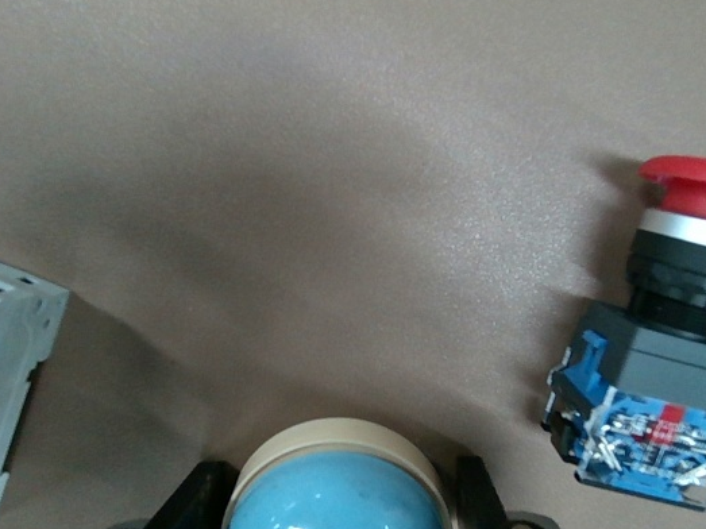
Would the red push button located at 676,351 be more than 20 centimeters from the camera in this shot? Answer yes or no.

no

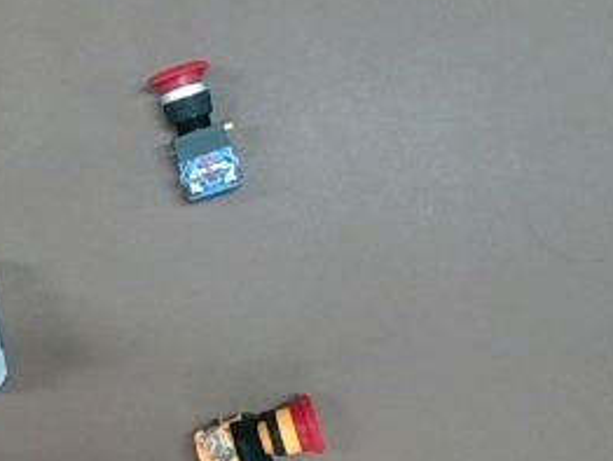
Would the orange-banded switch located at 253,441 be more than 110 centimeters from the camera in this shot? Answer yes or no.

no

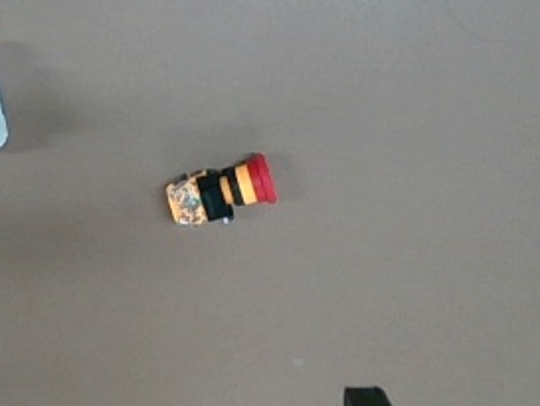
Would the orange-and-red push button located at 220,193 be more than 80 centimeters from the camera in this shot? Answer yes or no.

no

